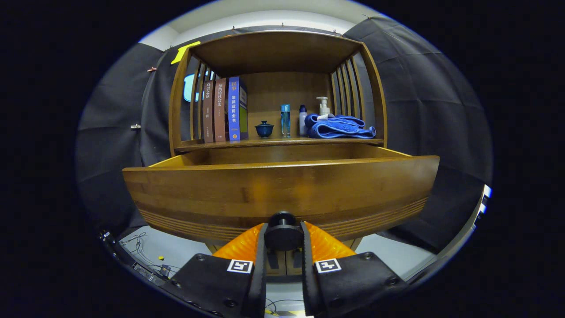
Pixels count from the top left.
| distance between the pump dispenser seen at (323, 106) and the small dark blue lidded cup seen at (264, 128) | 26 cm |
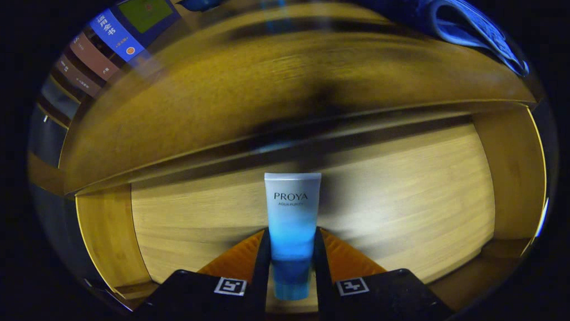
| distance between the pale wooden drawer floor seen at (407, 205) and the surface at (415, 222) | 2 cm |
